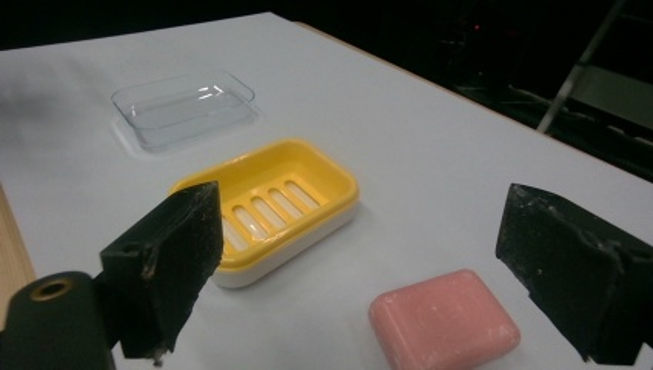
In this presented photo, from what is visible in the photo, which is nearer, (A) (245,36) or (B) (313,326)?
(B) (313,326)

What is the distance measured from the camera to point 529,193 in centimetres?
7.9

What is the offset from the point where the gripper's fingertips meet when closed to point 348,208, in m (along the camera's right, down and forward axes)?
(0.009, 0.012, 0.143)

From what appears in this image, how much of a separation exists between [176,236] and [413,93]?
0.46 m

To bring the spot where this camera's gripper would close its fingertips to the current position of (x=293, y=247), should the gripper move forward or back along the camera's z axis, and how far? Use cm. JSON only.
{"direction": "forward", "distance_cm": 11.9}

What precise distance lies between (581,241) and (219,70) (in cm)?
46.7

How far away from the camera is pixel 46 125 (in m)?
0.34

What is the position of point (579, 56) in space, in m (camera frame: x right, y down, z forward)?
(1.136, -0.574, 1.485)

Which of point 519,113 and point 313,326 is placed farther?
point 519,113

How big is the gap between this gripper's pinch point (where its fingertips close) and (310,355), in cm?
13.2

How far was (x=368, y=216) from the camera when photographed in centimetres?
29.0

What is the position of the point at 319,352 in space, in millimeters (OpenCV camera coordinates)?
(-4, 102, 203)

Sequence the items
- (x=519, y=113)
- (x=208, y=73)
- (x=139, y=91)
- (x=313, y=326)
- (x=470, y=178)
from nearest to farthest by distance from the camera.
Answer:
(x=313, y=326)
(x=470, y=178)
(x=139, y=91)
(x=208, y=73)
(x=519, y=113)

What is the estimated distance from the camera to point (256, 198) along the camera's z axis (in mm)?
279

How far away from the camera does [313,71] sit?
0.50m

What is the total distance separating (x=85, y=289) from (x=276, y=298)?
17.7cm

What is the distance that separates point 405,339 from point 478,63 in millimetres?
1709

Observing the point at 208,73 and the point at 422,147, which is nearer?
the point at 422,147

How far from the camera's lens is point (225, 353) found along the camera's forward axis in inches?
7.77

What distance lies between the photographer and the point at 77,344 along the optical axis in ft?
0.16

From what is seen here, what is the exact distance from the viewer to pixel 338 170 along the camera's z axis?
27.9cm

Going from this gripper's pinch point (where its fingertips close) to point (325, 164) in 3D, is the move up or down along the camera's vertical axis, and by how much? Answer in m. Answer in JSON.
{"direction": "up", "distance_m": 0.024}

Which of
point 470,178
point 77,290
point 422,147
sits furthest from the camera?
point 422,147

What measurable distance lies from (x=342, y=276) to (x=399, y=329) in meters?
0.06

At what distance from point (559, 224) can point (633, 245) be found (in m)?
0.01

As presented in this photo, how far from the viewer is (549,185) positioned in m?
0.35

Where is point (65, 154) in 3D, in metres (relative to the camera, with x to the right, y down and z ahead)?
(-0.246, -0.028, 0.314)
